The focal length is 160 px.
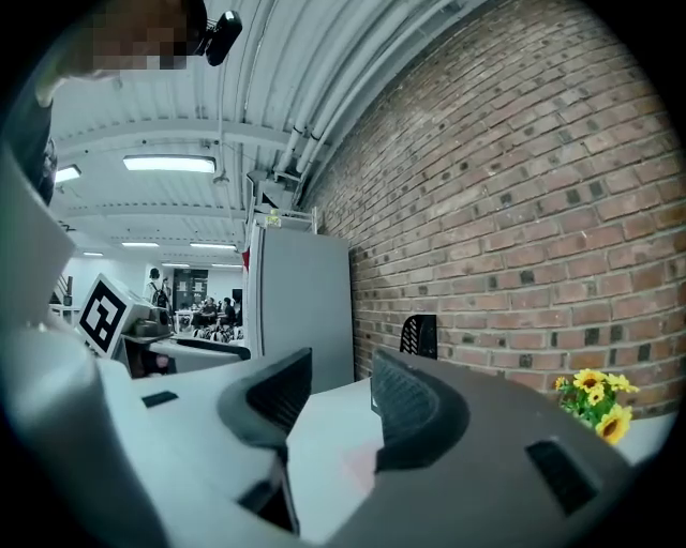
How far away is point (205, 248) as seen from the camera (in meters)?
3.160

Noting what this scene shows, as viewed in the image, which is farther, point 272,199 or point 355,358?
point 272,199

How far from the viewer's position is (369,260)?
0.906 meters

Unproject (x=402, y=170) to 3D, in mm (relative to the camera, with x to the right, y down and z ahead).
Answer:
(292, -499, 685)

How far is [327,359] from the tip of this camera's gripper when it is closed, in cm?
80.8

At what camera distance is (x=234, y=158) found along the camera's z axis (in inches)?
62.17

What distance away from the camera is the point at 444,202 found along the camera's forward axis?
52.0cm

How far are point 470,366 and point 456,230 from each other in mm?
465

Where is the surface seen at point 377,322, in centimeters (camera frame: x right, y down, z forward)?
(18.7, 26.2, 82.4)

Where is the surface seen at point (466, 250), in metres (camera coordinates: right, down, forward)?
(0.409, -0.073, 0.456)

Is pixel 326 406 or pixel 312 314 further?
pixel 312 314

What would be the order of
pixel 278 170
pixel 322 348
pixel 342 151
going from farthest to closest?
1. pixel 278 170
2. pixel 342 151
3. pixel 322 348

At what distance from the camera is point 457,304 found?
1.578ft

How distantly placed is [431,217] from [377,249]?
331 mm

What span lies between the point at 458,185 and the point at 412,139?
1.225 ft

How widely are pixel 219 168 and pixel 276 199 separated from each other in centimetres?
83.4

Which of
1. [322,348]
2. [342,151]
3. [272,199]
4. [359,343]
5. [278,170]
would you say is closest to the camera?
[322,348]

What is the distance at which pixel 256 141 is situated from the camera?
4.093 feet

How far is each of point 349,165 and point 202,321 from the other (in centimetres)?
521.4

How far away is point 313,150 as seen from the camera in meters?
1.277

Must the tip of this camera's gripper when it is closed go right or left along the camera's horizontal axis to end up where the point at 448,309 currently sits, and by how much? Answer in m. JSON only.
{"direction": "right", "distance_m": 0.382}

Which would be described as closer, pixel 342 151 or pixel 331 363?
pixel 331 363

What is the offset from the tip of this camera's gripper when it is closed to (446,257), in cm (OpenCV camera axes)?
(38.0, -11.0, 41.7)

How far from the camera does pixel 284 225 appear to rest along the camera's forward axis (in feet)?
4.738

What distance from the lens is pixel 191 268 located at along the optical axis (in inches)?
137.25

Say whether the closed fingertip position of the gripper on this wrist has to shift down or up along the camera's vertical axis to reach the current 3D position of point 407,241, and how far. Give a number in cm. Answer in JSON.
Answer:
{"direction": "up", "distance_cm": 19.3}

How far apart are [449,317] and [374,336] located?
1.434ft
